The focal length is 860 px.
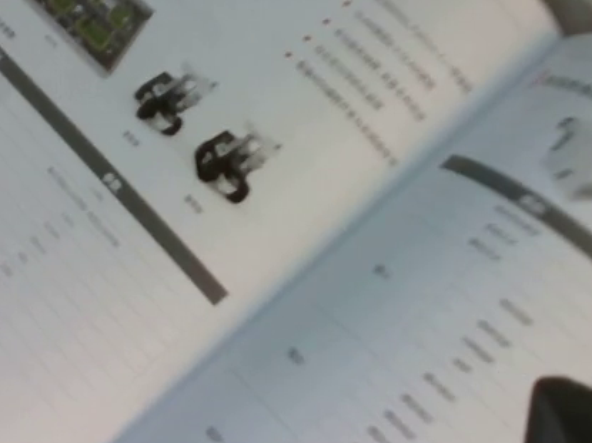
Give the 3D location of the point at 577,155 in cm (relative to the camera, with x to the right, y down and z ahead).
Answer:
(10.4, -2.4, 32.8)

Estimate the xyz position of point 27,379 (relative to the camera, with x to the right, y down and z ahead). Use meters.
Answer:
(-0.105, 0.062, 0.334)

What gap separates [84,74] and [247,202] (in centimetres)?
9.7

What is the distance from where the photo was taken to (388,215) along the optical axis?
0.346m

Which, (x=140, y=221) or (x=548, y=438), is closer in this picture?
(x=548, y=438)

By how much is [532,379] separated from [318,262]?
0.295ft

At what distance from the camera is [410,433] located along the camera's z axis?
30.4cm

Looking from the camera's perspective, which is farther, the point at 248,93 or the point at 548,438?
the point at 248,93

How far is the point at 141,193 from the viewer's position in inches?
13.83

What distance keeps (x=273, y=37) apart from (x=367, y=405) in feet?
0.517

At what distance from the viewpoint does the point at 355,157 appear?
0.348m

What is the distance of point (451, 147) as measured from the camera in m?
0.353

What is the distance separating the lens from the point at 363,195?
0.347m

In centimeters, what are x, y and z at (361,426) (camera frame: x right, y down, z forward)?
(2.3, 7.2, 30.7)

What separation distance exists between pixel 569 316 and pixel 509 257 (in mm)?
28

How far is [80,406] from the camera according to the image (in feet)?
1.080

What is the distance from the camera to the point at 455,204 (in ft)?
1.098

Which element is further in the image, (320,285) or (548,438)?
(320,285)

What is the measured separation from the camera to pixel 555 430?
10.7 cm

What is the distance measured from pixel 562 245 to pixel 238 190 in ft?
0.405

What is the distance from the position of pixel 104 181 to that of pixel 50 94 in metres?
0.052
